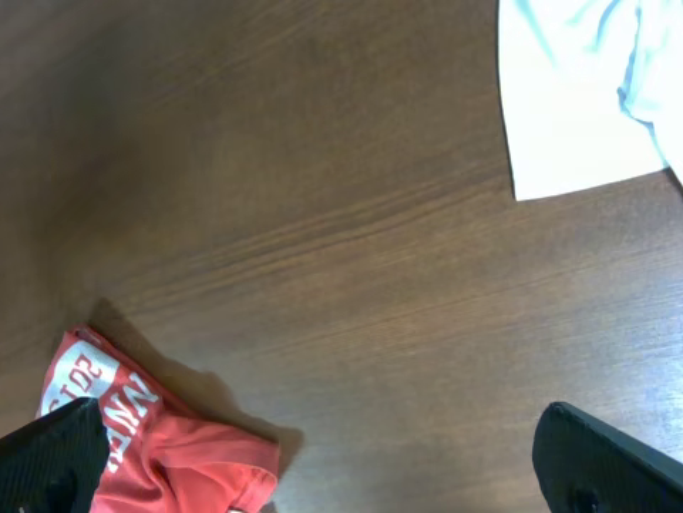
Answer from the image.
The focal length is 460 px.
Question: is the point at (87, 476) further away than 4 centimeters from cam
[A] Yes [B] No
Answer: A

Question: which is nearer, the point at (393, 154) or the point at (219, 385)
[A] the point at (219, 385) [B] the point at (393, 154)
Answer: B

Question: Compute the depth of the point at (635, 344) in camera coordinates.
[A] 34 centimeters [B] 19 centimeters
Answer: A

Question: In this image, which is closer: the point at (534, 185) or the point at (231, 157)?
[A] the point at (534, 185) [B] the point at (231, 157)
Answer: A

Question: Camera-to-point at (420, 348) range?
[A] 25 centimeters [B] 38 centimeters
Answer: B

